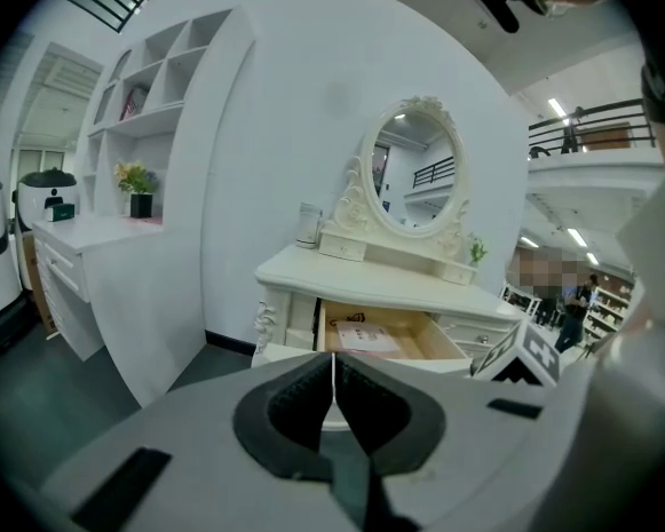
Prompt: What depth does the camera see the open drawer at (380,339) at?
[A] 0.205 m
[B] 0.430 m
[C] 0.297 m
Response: B

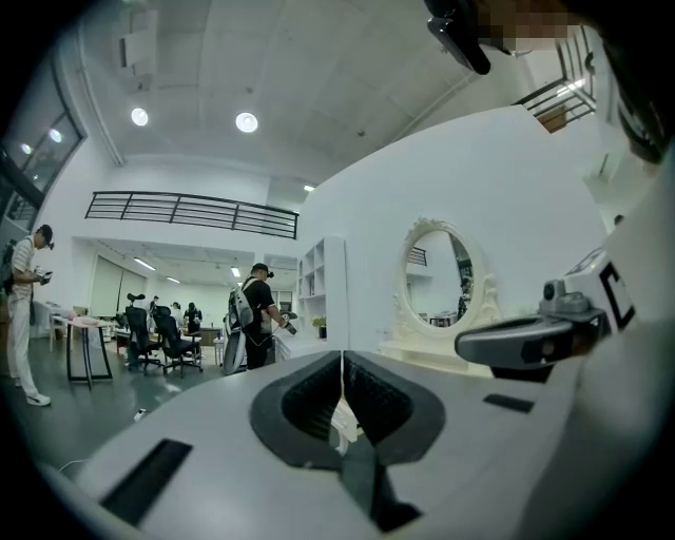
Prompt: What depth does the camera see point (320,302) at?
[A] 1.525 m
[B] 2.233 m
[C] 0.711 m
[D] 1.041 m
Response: B

